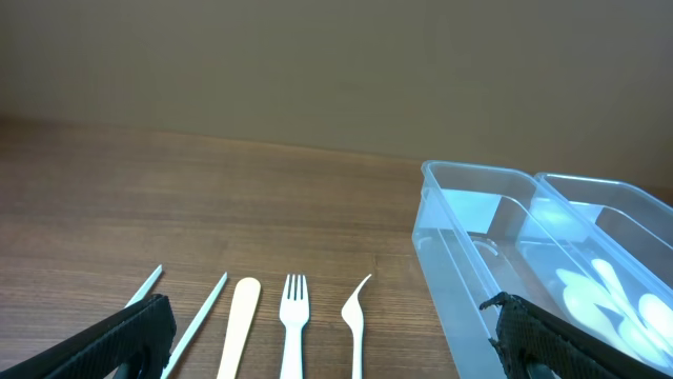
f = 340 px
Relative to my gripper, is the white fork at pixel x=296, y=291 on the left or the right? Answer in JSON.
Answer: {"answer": "left"}
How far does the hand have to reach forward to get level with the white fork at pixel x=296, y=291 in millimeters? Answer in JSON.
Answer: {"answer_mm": 177}
